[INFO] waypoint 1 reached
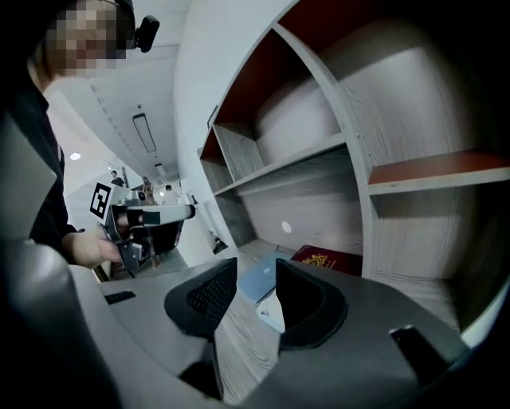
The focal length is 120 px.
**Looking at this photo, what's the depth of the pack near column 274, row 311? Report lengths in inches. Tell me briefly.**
8.1 inches or so.

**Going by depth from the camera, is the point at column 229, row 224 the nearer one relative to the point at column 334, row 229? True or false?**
false

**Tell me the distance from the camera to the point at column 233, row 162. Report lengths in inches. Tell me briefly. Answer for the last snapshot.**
It's roughly 14.2 inches from the lens.

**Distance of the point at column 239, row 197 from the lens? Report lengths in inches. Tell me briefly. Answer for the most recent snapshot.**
Roughly 26.9 inches from the viewpoint.

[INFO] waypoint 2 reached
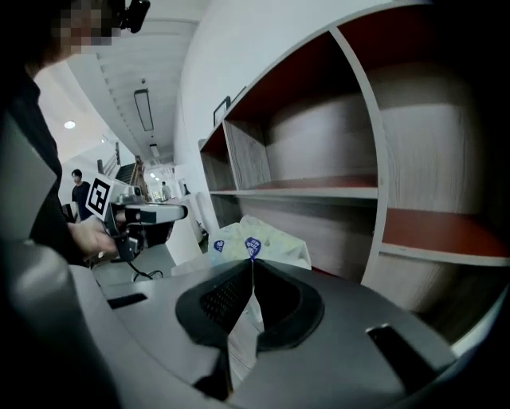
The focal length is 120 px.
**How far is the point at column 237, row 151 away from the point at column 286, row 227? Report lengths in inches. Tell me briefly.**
roughly 11.8 inches

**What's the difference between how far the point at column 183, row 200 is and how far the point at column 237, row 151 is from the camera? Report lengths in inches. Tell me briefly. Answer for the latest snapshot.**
25.8 inches more distance.

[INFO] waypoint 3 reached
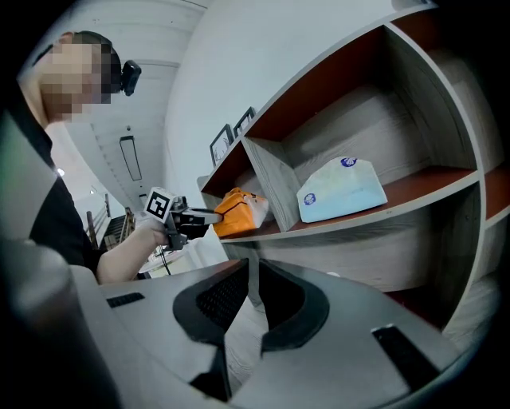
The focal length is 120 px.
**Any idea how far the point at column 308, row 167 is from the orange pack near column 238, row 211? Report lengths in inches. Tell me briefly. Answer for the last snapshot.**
Straight line: 8.3 inches.

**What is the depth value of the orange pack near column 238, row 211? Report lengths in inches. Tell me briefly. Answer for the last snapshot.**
12.2 inches from the camera.

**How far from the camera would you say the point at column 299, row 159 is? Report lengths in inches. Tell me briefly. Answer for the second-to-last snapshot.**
12.0 inches.

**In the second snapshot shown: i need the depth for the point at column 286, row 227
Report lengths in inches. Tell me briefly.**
It's about 16.5 inches away.

